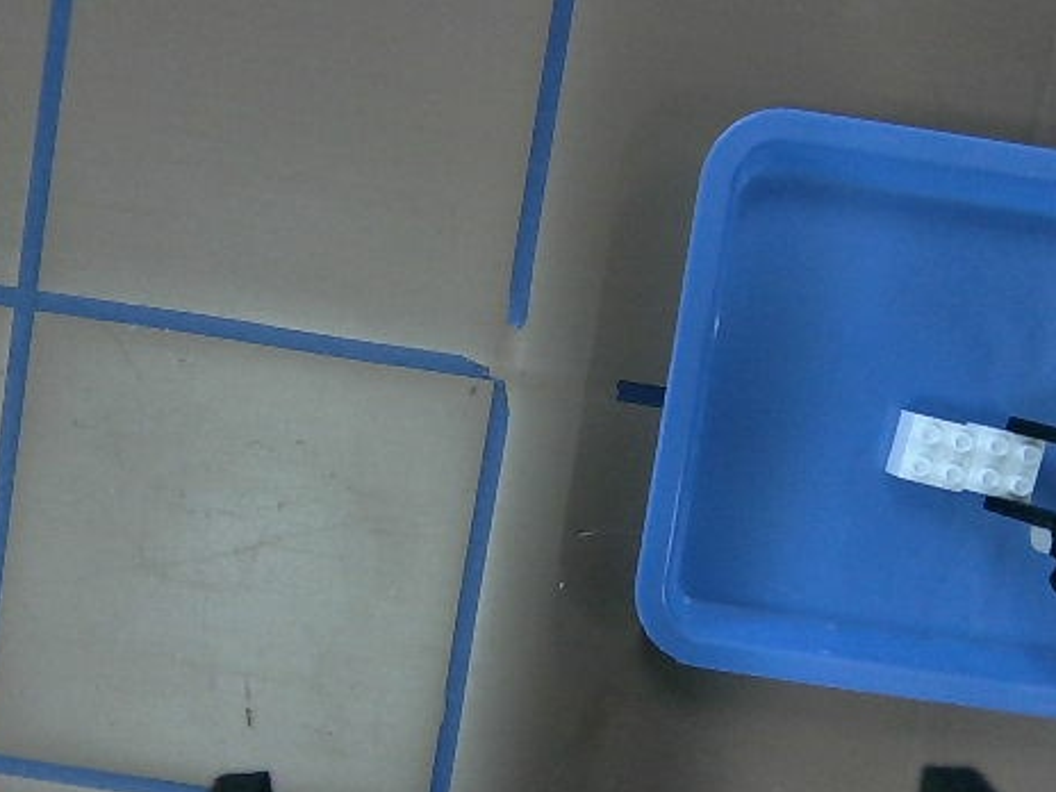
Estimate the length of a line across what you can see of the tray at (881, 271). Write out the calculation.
True size ≈ 26.4 cm
Edges: (933, 700), (1012, 146)
Apparent size = √((1012 - 933)² + (700 - 146)²) = 560 px
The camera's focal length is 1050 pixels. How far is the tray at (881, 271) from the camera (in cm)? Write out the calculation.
Distance from the camera = focal length × true size / apparent size = 1050 × 26.4 / 560 = 49.5 cm
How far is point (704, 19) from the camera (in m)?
0.509
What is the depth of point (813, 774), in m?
0.539
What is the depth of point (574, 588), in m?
0.532
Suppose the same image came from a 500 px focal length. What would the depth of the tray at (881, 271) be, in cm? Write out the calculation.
Distance from the camera = focal length × true size / apparent size = 500 × 26.4 / 560 = 23.6 cm
